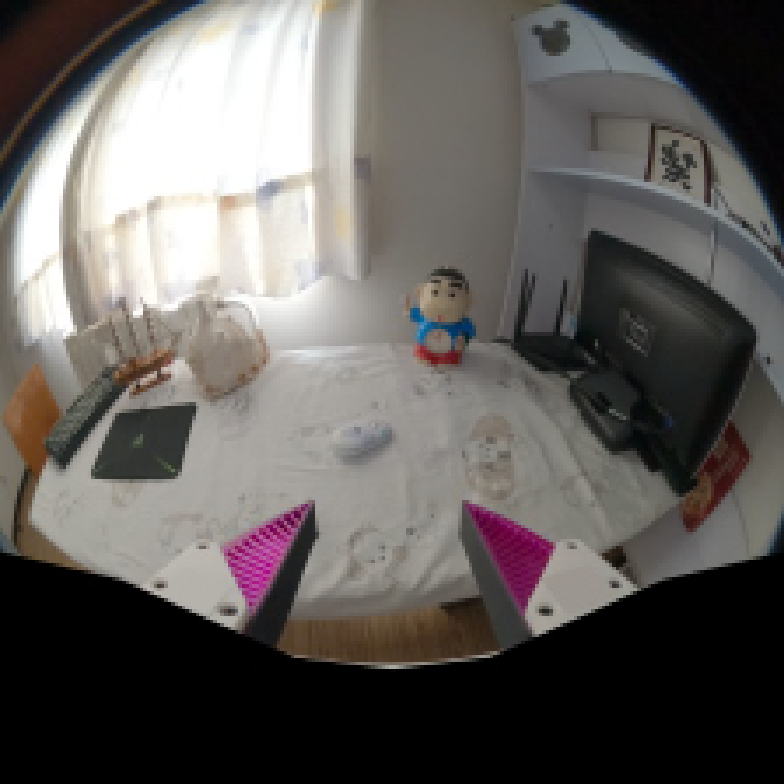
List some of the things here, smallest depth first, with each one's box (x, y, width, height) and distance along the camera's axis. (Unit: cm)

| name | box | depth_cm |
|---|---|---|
| white computer mouse | [332, 420, 60, 38] | 49.0 |
| wooden model ship | [108, 301, 67, 95] | 54.2 |
| cartoon boy figurine | [406, 266, 70, 98] | 65.7 |

